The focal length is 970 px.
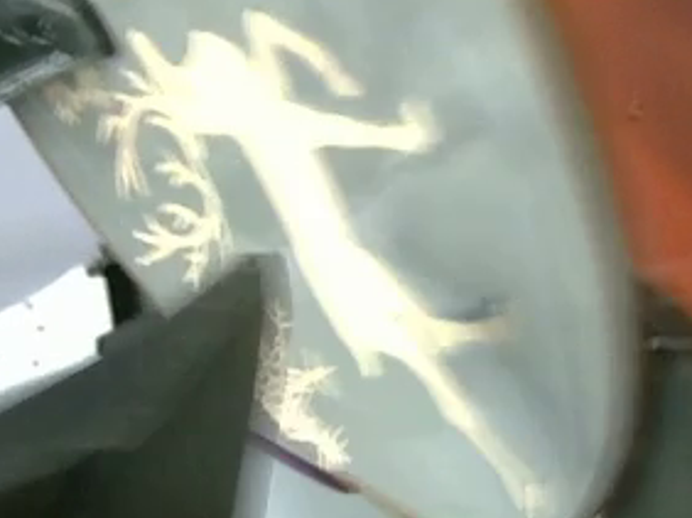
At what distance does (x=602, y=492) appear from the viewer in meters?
0.123

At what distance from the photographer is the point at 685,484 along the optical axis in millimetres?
84

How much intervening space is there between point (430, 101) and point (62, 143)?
0.158 metres

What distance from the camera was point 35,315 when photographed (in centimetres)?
51.3

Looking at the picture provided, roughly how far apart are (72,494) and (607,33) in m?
0.296

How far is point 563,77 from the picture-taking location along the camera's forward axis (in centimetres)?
9.3

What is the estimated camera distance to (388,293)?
6.58 inches

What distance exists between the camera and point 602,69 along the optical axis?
1.086 feet

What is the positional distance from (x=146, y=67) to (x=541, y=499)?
0.116m

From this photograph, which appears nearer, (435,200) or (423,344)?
(435,200)

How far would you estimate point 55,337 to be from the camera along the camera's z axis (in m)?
0.504

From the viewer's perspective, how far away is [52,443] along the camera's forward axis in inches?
3.15

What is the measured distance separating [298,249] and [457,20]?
96 mm

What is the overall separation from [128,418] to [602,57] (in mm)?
280

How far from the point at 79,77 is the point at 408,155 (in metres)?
0.124

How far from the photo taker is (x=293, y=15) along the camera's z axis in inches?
5.45

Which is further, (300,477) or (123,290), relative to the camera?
(300,477)

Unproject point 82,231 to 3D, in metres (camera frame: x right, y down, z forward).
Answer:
(-0.221, -0.025, 0.840)

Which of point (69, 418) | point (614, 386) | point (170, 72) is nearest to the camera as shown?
point (69, 418)

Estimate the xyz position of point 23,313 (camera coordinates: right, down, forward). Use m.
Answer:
(-0.164, 0.026, 0.515)

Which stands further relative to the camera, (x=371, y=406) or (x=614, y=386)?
(x=371, y=406)

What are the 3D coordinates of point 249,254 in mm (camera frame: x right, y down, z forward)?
(-20, -1, 212)

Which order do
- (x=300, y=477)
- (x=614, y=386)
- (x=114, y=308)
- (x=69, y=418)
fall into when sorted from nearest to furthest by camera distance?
(x=69, y=418) < (x=614, y=386) < (x=114, y=308) < (x=300, y=477)
